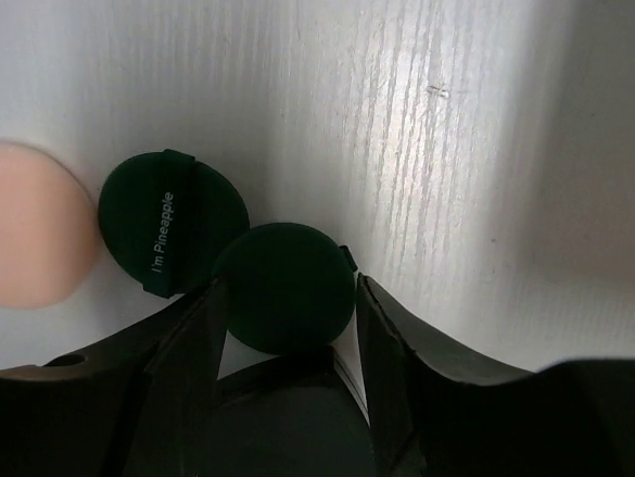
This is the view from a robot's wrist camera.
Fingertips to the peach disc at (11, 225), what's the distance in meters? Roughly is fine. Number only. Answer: 0.10
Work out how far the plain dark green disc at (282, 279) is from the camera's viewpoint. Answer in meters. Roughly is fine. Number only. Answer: 0.15
